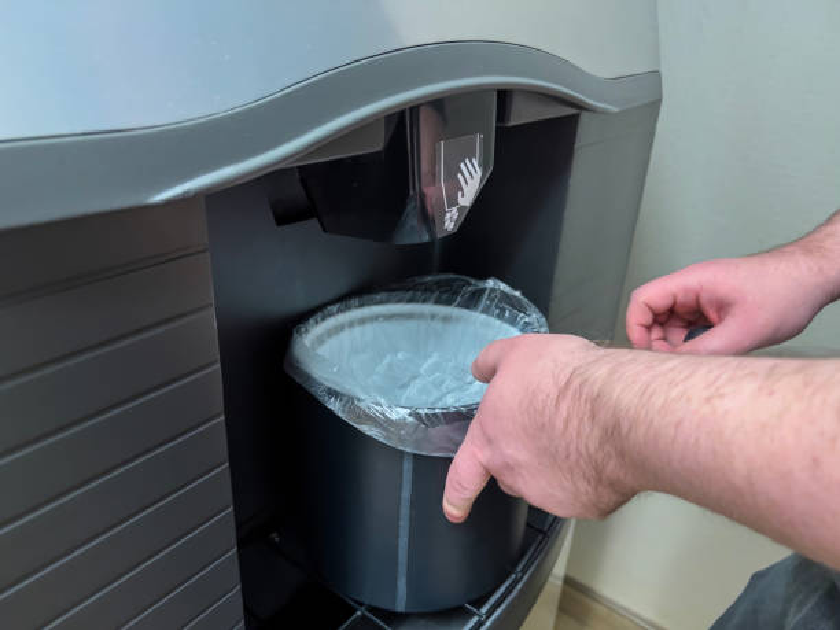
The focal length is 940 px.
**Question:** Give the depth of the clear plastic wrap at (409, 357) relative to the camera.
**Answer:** 742 mm

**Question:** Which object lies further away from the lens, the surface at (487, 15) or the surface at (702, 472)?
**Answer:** the surface at (487, 15)

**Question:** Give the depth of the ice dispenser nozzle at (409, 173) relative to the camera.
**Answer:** 536 mm

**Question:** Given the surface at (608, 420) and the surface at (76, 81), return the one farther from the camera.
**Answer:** the surface at (608, 420)

